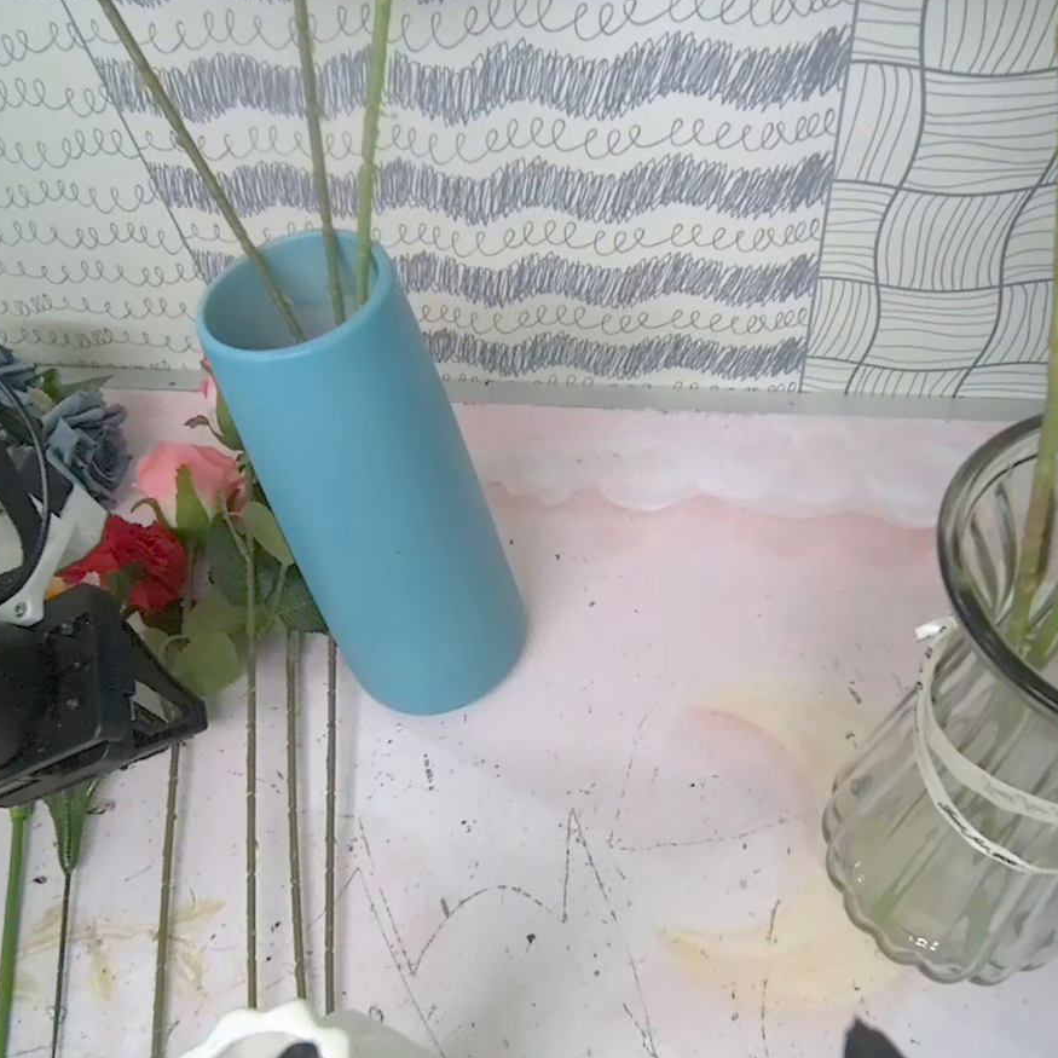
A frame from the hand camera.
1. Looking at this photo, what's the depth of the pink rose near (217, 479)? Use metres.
0.492 m
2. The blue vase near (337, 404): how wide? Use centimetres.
7.8 cm
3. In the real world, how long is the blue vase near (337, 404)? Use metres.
0.213 m
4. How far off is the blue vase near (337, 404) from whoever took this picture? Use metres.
0.281 m
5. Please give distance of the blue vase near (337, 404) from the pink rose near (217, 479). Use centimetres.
25.0 cm
